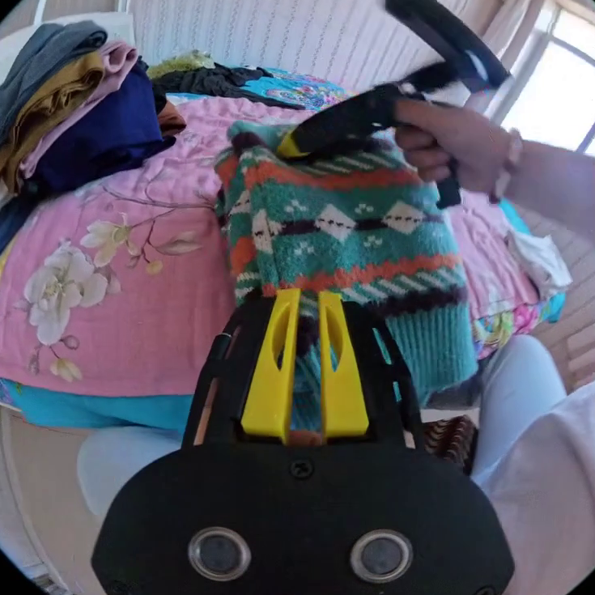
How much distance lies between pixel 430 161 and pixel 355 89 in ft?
6.28

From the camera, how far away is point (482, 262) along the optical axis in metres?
0.43

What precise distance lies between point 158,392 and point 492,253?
2.457 ft

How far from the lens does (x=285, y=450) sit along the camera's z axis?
0.05 meters

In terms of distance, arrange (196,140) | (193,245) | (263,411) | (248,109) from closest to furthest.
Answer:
(263,411)
(193,245)
(196,140)
(248,109)

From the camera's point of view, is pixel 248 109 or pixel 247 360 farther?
pixel 248 109

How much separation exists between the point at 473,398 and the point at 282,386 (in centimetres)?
64.3

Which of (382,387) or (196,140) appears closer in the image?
(382,387)

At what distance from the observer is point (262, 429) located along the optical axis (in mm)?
62

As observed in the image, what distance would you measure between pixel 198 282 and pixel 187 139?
355 mm

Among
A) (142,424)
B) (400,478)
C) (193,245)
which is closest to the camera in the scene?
(400,478)

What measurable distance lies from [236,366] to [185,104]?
2.486 ft

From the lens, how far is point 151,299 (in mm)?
213

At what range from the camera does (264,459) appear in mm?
49

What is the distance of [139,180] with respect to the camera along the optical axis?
284mm

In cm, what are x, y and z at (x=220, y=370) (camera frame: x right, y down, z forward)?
(-2.8, 2.6, 7.8)

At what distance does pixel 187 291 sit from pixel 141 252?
80 millimetres

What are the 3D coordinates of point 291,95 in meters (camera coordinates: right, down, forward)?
(-0.038, -0.860, 0.747)

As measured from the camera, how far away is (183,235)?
0.26m

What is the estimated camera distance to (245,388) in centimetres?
7.2

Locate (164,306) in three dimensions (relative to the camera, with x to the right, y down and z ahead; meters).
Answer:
(-0.138, 0.010, 0.215)

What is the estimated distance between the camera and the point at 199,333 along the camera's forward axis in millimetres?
215

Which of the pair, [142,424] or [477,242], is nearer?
[142,424]
